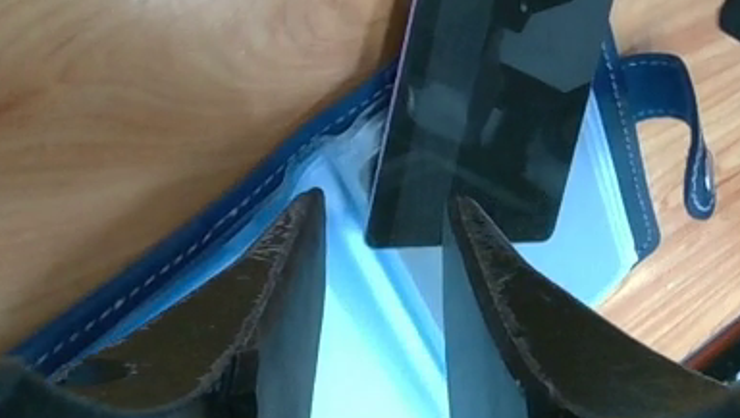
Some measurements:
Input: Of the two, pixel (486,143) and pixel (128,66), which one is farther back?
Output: pixel (486,143)
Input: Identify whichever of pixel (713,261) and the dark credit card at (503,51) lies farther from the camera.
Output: pixel (713,261)
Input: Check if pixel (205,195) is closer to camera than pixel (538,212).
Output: yes
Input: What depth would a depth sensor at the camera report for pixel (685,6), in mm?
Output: 210
